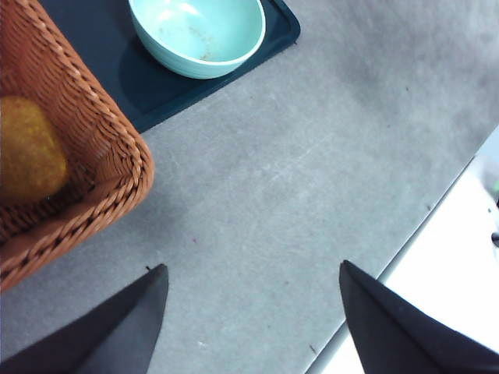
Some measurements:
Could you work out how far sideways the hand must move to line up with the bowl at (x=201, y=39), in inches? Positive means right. -2.2
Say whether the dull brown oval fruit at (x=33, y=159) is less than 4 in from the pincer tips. No.
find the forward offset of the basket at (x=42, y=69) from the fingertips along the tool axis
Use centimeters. 16.6
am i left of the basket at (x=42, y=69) No.
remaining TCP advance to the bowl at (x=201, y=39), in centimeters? 28.5
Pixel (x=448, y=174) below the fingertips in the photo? No.
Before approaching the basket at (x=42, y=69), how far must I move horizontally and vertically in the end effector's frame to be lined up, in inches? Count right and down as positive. [-6.1, -2.4]
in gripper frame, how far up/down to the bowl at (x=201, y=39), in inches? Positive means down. -3.4
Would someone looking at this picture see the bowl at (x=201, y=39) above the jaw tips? Yes.
